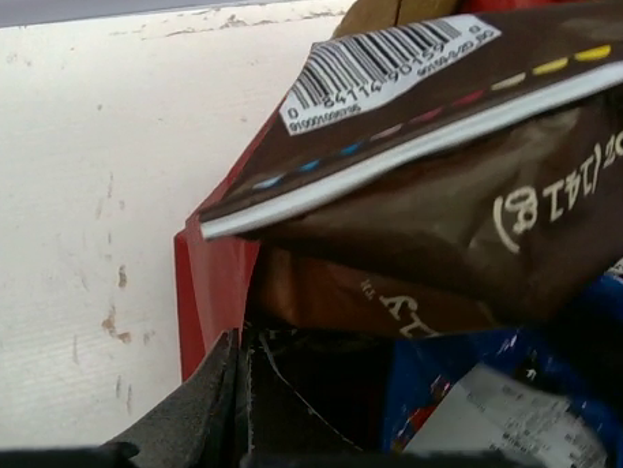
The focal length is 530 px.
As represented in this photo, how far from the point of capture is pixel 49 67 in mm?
378

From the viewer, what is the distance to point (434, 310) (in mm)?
99

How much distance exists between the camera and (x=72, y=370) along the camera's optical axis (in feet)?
1.096

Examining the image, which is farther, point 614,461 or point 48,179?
point 48,179

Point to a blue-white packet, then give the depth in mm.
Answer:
[468, 386], 170 mm

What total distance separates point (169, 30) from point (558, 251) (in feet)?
1.248

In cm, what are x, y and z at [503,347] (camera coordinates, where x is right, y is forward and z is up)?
(5.9, 16.7, -3.5)

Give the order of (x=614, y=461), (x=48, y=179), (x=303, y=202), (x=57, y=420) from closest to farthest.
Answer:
(x=303, y=202)
(x=614, y=461)
(x=57, y=420)
(x=48, y=179)

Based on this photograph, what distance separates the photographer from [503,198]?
8.6 centimetres

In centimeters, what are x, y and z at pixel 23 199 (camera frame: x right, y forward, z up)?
(-19.9, 35.3, 2.4)

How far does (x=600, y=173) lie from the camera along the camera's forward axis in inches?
3.65

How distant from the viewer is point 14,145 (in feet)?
1.182

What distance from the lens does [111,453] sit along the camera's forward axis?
3.3 cm

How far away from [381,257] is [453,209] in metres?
0.013

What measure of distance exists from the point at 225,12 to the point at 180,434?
1.306 ft

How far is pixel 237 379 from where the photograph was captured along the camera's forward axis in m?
0.103

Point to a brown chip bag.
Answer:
(483, 187)

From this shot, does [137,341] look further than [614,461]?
Yes

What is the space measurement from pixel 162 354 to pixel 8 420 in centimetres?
10.4
